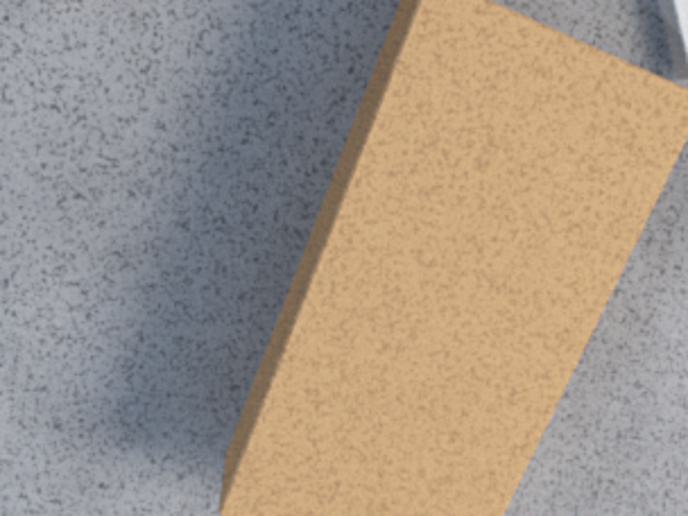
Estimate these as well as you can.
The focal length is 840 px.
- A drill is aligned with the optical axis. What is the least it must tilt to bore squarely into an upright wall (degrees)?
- 76°.
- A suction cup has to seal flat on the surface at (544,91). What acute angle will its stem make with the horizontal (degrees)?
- 90°.
